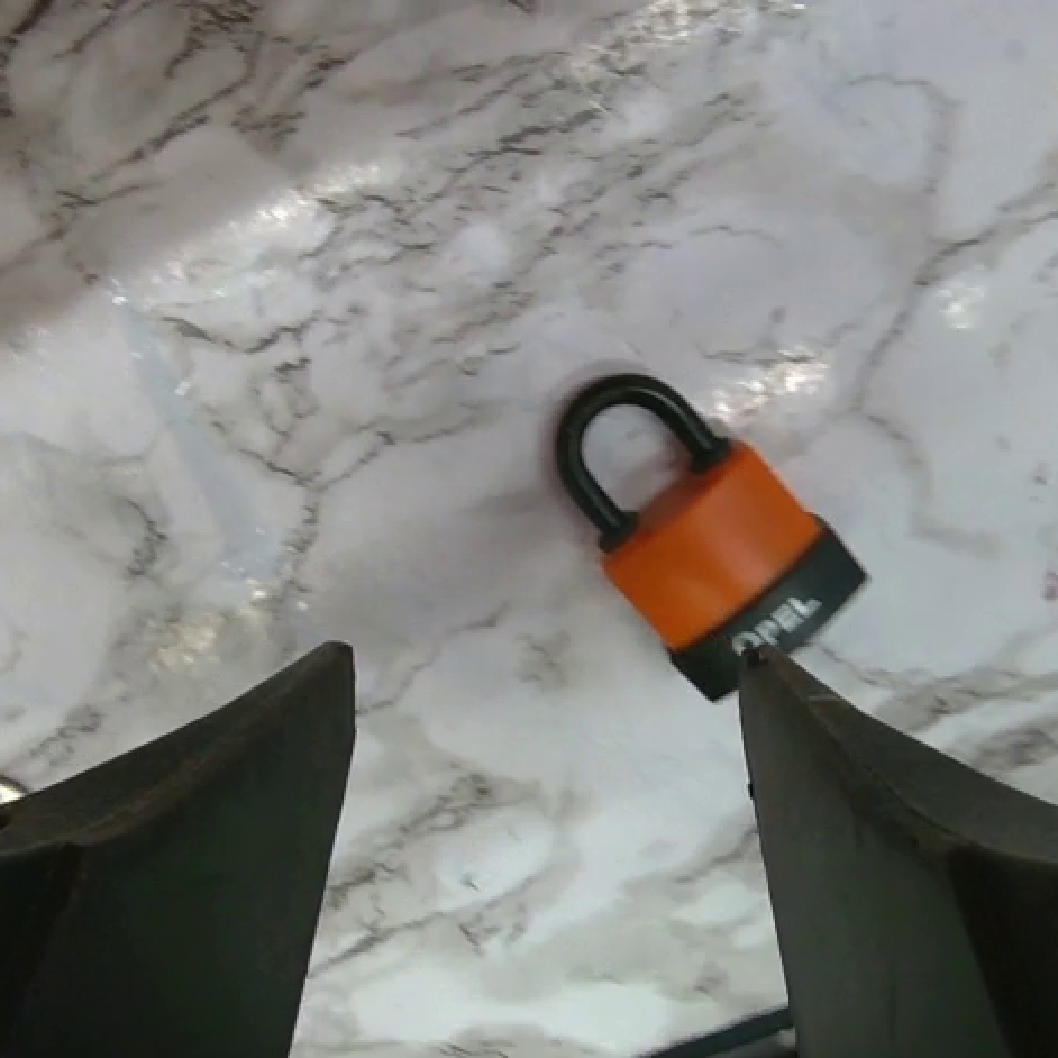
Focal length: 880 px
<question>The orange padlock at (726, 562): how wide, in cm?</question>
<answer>4.1 centimetres</answer>
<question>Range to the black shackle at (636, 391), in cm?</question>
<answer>18.8 centimetres</answer>
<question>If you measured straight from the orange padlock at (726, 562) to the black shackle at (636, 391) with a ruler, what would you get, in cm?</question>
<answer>4.1 centimetres</answer>
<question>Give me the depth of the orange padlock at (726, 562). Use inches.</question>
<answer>7.3 inches</answer>
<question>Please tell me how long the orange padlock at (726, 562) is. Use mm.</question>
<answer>71 millimetres</answer>
